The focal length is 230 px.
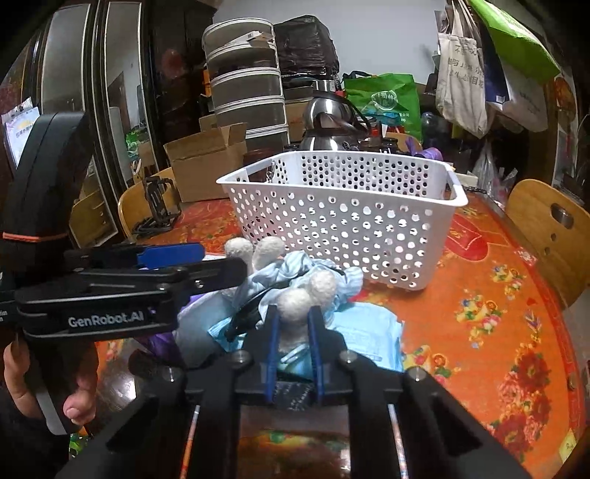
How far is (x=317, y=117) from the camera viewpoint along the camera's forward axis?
1.450 ft

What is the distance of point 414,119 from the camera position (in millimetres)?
851

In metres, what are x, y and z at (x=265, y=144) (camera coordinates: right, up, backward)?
(-0.082, 0.336, -0.641)

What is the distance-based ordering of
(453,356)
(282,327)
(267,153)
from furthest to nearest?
(267,153)
(453,356)
(282,327)

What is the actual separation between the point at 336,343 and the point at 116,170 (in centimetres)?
104.7

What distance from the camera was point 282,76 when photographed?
2.860 ft

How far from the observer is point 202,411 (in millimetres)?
50

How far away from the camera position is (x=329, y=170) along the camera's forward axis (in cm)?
40.4

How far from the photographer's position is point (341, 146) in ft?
1.505

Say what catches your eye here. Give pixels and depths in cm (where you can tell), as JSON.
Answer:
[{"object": "orange floral table", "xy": [498, 324]}, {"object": "light blue pack", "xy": [372, 339], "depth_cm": 15.1}, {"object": "toy", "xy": [317, 283], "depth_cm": 12.4}, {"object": "basket", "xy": [343, 221], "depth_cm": 22.2}]

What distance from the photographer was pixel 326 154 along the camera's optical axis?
388 mm

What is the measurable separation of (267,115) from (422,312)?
66.1cm

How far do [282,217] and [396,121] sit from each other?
98.8 cm

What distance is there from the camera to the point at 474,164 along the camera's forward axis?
622 mm

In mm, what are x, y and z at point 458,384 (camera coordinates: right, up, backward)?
(152, -120, -138)

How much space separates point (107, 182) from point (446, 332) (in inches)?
43.73

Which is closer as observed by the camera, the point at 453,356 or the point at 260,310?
the point at 260,310

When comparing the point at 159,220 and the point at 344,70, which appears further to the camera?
the point at 344,70
